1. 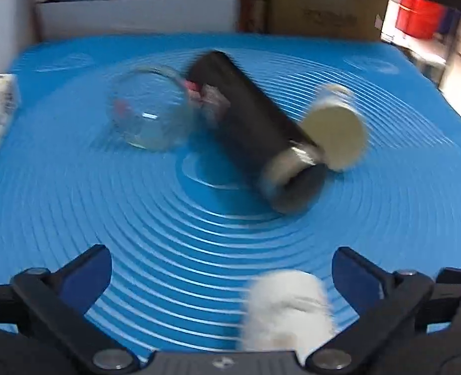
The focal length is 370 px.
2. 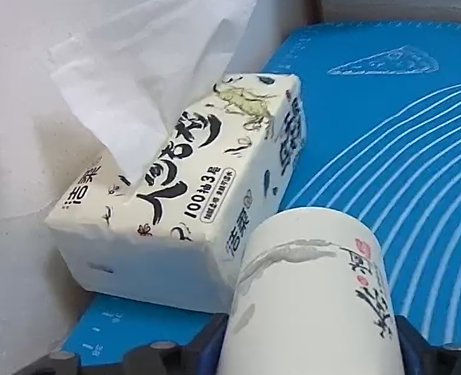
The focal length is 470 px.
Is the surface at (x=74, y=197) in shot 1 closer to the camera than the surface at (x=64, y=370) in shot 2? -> no
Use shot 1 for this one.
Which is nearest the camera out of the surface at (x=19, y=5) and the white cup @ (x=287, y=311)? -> the white cup @ (x=287, y=311)
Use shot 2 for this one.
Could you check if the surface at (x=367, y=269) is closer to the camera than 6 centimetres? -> no
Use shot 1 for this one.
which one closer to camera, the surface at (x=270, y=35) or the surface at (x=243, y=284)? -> the surface at (x=243, y=284)
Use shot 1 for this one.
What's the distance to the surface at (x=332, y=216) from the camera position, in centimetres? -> 32 centimetres
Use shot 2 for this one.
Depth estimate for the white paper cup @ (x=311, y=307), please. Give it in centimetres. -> 11 centimetres
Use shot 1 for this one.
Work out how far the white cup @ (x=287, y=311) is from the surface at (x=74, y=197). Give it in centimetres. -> 22 centimetres
